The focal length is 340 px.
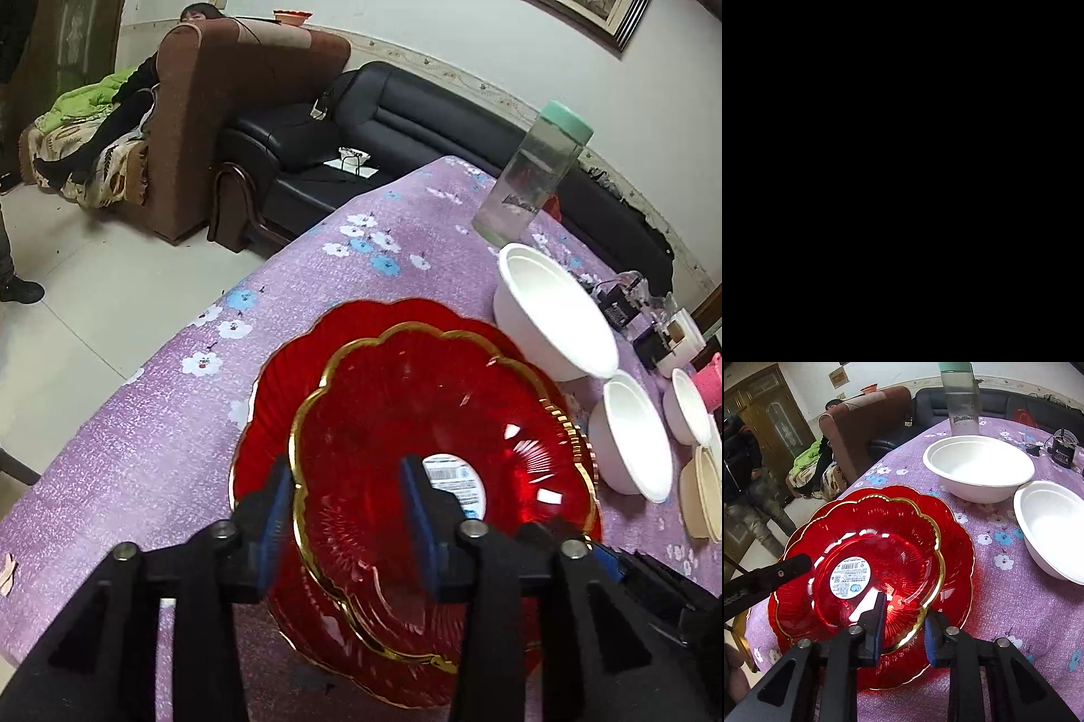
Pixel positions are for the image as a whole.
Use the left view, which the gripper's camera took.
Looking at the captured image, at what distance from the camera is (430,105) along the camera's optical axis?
1146 millimetres

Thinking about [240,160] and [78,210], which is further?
[78,210]

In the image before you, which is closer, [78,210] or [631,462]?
[631,462]

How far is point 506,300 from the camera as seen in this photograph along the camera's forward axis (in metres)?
0.251

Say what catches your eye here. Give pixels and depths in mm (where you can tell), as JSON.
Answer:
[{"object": "beige bowl", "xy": [705, 495]}, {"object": "larger red plate", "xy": [283, 384], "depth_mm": 139}, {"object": "pink cup", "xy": [719, 381]}, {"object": "green lid", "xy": [568, 121], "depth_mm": 255}, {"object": "white barcode sticker", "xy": [461, 482], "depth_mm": 167}]

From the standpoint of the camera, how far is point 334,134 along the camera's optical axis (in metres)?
1.198

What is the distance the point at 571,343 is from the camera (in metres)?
0.302

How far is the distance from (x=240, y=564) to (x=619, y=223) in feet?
5.717

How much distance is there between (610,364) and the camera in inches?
9.77

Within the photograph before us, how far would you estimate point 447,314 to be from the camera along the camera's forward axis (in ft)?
0.628

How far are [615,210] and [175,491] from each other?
1.751 meters

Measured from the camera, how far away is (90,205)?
107.8cm

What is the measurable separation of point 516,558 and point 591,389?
31.2cm

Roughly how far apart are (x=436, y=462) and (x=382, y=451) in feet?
0.108

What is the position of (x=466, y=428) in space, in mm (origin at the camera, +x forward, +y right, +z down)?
(185, 60, 37)

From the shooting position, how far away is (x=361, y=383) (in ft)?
0.507

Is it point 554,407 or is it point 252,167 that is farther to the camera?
point 252,167

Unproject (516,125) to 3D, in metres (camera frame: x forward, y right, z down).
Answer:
(1.205, 0.741, -1.116)
